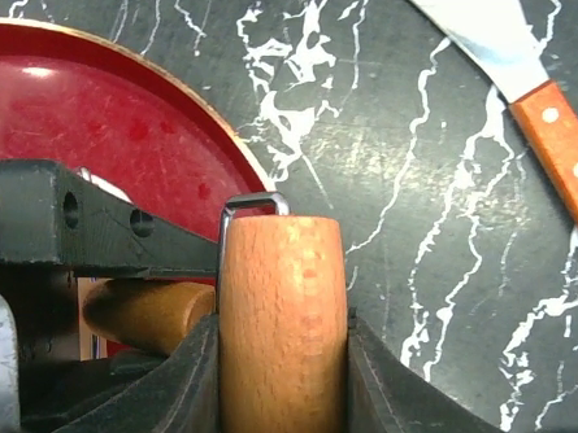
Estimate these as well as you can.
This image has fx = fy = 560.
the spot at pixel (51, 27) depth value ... 27 centimetres
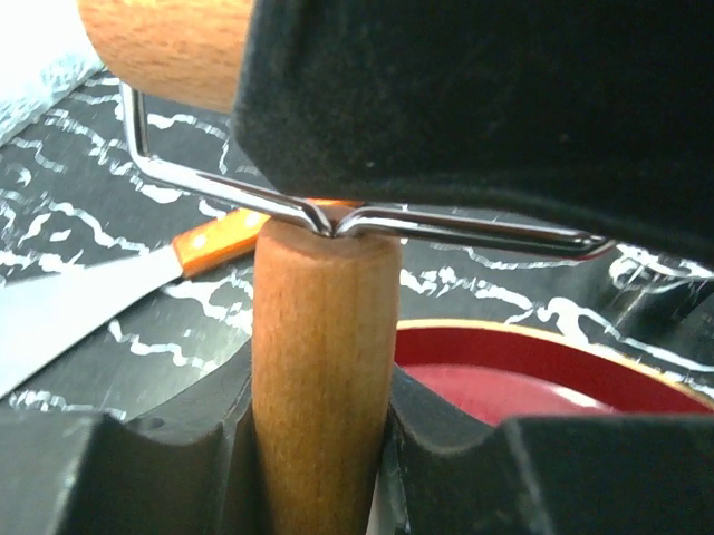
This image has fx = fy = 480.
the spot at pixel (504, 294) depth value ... 25 centimetres
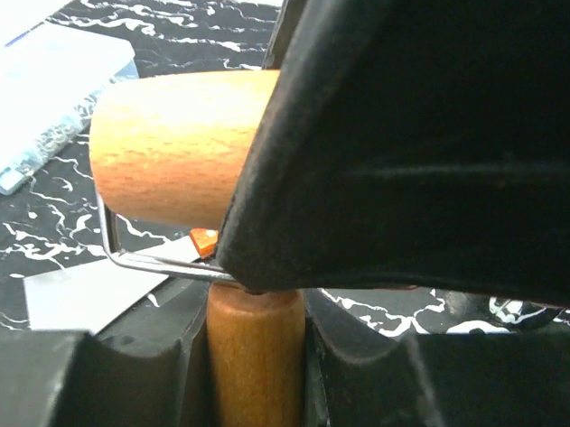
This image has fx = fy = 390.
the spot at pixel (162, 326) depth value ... 8 centimetres
